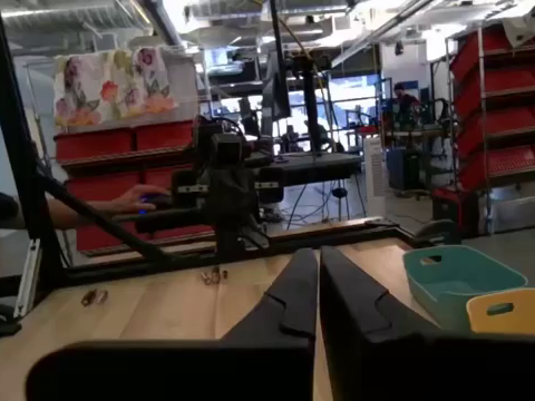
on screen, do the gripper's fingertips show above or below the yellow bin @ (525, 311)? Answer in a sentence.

In the picture, the gripper's fingertips are above the yellow bin @ (525, 311).

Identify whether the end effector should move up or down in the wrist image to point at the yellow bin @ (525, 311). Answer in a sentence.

As shown by the wrist cam, the gripper reaches the yellow bin @ (525, 311) in aim by moving down.

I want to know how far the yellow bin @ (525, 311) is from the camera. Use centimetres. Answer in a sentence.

In camera coordinates, the yellow bin @ (525, 311) has a depth of 39.1 cm.

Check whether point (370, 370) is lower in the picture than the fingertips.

Yep.

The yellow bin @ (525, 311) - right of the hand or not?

Yep.

